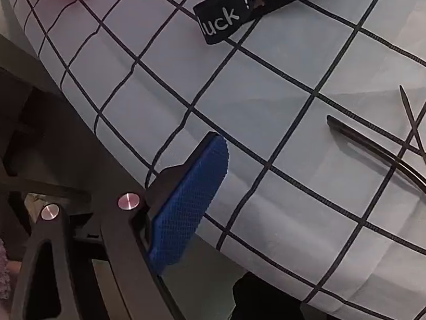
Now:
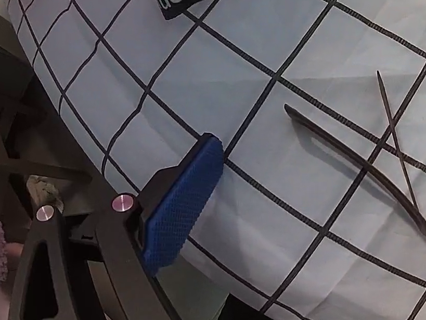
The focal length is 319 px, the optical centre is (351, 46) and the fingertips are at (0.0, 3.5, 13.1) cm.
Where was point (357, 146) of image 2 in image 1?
[387, 147]
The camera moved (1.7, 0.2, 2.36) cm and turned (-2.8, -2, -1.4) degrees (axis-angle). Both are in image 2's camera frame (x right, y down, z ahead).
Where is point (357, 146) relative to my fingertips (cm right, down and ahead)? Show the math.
In image 1: (387, 147)
Lens distortion: small
With the camera's turn undone = (387, 147) rotated by (2.8, 2, 1.4) degrees = (395, 131)
Parallax in x = 395 - 357 = 38 px
Pixels from centre = 395 - 351 = 44 px
Depth = (focal length × move right - pixels from centre × move ahead) / parallax = (319 × 1.7 - 44 × 2.36) / 38 = (542.3 - 103.84) / 38 = 438.46 / 38 = 11.5 cm
Right of the camera = (x - centre x) × depth / focal length = (357 - 351) × 11.5 / 319 = 0.2 cm
Down from the camera = (y - centre y) × depth / focal length = (146 - 46) × 11.5 / 319 = 3.6 cm
From the fingertips = (right, down, depth) - fingertips = (0.2, 3.6, 11.5) - (0.0, 3.5, 13.1) = (0.2, 0.1, -1.6) cm
Between the fingers? yes
